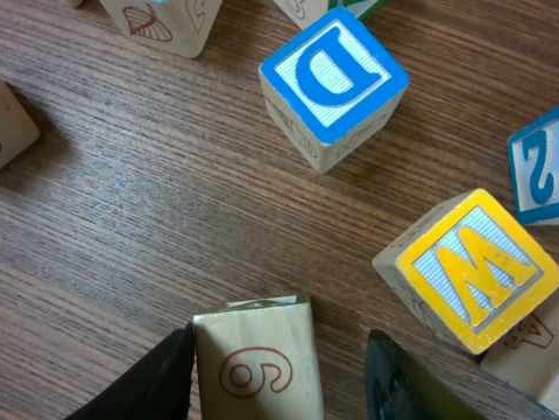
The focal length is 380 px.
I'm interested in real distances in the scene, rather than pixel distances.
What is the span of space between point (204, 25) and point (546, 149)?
11.5cm

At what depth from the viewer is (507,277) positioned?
0.297 ft

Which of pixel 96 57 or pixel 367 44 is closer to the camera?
pixel 367 44

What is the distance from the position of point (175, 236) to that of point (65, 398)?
63 mm

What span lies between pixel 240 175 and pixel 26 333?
89mm

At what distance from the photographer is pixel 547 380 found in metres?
0.09

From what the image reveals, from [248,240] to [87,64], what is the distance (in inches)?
3.51

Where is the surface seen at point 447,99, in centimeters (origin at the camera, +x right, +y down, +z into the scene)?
(5.8, -3.8, 12.9)

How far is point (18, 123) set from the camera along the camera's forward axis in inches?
4.94

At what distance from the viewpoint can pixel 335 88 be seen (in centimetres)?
10.1

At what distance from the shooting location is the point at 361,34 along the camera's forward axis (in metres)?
0.10

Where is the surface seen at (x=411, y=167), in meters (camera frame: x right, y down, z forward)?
(0.044, -0.014, 0.127)

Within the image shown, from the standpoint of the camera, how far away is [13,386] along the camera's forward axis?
12.4cm

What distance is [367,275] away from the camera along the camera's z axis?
0.12 metres

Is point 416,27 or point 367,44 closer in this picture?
point 367,44

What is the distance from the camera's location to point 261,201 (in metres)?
0.13

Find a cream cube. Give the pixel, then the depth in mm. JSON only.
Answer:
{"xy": [254, 349], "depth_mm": 91}
